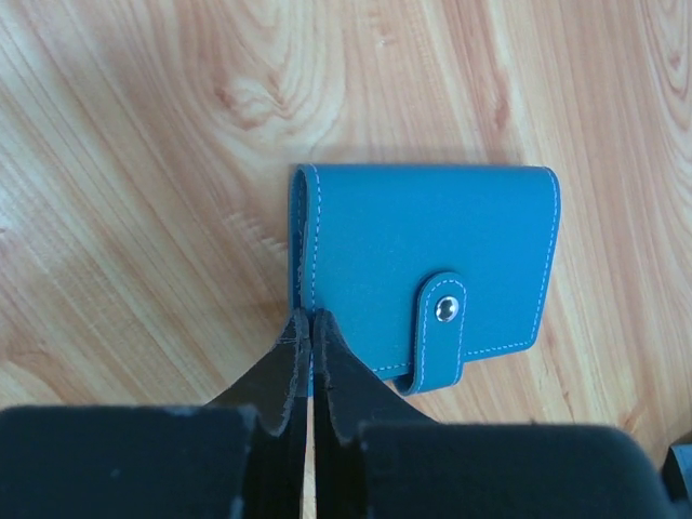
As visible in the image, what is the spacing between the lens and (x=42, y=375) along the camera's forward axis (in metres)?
0.121

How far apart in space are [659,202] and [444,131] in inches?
5.84

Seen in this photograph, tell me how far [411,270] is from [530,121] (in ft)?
0.290

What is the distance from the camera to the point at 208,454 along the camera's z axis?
0.031 meters

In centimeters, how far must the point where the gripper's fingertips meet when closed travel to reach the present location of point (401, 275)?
3.2

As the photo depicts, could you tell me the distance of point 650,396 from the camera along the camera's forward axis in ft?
0.937

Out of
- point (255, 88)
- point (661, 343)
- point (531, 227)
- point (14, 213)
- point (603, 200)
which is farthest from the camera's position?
point (661, 343)

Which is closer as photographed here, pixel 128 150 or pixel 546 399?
pixel 128 150

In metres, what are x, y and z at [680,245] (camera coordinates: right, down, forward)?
(0.184, -0.007, 0.268)

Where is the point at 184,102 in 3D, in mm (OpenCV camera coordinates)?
(-45, -43, 126)

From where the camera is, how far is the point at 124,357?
13.1 centimetres

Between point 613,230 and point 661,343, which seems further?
point 661,343

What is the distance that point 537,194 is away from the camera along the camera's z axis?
171 millimetres

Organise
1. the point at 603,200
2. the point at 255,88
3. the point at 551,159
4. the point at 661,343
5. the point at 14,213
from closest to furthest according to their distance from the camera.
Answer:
the point at 14,213, the point at 255,88, the point at 551,159, the point at 603,200, the point at 661,343

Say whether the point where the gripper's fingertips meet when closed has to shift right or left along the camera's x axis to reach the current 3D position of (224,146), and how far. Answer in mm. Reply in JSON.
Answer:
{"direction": "left", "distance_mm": 24}

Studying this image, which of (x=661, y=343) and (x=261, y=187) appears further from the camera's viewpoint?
(x=661, y=343)

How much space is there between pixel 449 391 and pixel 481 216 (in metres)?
0.081

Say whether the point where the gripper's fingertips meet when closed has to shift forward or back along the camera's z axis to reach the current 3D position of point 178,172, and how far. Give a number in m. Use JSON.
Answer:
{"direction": "back", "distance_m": 0.020}

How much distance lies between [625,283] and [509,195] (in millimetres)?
126

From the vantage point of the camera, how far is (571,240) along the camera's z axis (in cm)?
22.0

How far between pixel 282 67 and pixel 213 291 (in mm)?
70

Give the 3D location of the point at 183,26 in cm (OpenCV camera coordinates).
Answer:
(-4.4, -6.2, 12.2)

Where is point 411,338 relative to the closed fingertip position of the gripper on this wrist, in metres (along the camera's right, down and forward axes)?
(0.033, 0.008, 0.011)

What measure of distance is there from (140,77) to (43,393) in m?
0.089

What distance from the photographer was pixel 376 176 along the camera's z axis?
0.471ft

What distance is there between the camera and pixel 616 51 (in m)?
0.210

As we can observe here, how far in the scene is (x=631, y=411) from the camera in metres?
0.279
